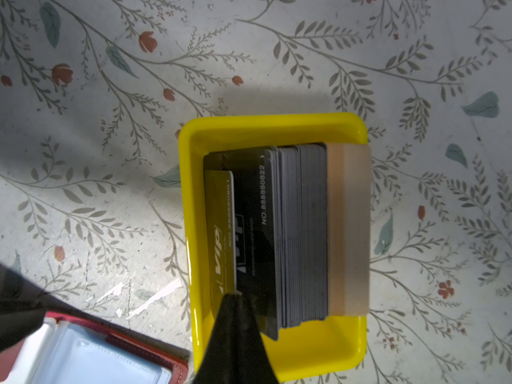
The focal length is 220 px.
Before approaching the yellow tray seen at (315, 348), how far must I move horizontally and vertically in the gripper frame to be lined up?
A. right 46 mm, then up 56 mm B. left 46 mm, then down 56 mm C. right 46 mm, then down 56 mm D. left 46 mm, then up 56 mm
C.
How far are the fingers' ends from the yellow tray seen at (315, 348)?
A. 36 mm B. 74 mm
B.
